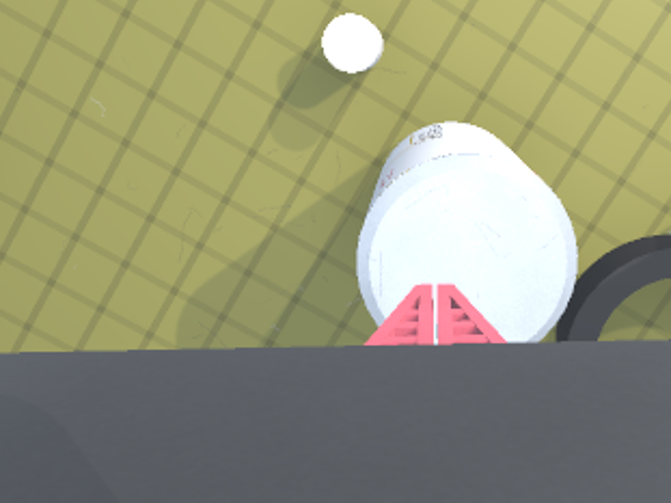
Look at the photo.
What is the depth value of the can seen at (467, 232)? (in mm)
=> 211 millimeters
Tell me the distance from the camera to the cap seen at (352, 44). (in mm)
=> 289 millimeters
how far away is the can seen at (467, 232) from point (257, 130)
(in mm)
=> 150 millimeters
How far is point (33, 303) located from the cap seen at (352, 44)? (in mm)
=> 193 millimeters
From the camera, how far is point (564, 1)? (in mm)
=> 305 millimeters
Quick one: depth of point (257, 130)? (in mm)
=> 334 millimeters
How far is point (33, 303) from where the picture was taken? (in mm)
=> 366 millimeters
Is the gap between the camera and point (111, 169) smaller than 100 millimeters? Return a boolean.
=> false
